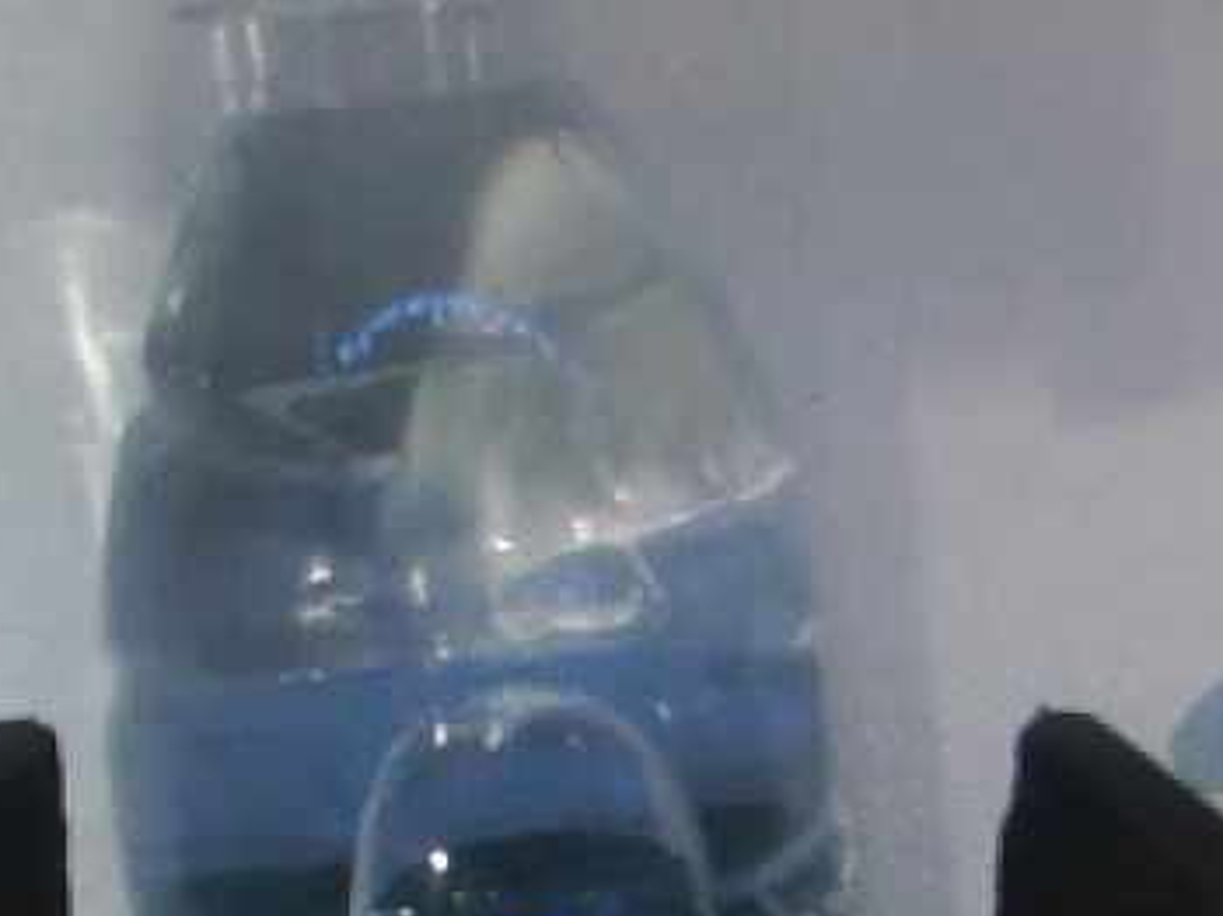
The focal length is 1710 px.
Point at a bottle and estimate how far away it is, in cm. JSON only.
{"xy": [490, 861], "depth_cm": 12.2}
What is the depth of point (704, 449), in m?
0.17
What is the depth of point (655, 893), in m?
0.12
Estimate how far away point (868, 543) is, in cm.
17.2
